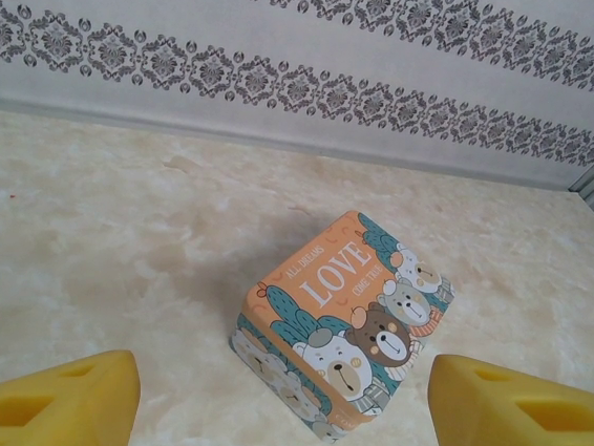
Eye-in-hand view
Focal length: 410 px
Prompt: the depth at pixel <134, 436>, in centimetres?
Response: That's 28.8 cm.

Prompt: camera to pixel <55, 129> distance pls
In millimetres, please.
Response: About 466 mm from the camera.

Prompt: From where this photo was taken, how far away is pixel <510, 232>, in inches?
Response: About 24.8 in.

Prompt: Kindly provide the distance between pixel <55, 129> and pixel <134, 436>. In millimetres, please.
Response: I get 356 mm.

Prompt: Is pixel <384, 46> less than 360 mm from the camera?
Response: No

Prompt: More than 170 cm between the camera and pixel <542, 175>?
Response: No

